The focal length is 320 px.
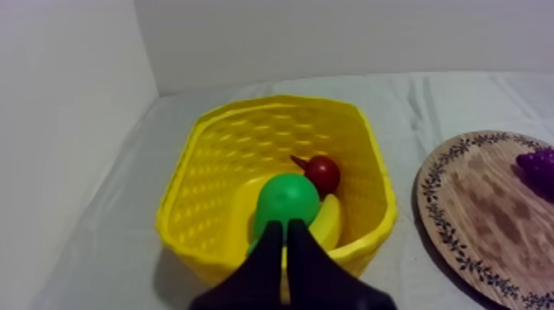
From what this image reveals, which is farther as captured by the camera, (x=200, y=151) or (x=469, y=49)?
(x=469, y=49)

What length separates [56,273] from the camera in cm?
34.7

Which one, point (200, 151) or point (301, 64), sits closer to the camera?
point (200, 151)

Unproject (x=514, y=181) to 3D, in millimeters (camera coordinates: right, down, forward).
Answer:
(337, 33, 358)

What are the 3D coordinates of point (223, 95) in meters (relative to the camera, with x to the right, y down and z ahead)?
(-0.115, -0.138, 0.685)

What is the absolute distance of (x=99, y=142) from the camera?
0.498 meters

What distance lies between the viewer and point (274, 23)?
622 mm

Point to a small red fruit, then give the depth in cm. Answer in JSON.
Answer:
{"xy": [321, 174], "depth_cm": 37.6}

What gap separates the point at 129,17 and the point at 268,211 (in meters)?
0.535

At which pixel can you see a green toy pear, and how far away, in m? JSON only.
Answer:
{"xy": [284, 202], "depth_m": 0.324}

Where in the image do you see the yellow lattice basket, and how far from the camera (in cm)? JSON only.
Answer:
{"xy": [199, 190], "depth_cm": 33.9}

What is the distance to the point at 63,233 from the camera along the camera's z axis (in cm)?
38.7

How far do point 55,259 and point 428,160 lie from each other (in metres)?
0.553

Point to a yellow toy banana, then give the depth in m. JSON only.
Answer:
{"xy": [329, 223], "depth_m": 0.316}

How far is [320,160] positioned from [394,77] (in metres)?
0.377

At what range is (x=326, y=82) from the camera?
0.665 m

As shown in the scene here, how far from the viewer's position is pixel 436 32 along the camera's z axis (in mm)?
599

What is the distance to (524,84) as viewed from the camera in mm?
560

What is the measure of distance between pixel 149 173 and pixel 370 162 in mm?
361

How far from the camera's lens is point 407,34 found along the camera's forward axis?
0.610 metres

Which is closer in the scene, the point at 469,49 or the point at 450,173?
the point at 450,173
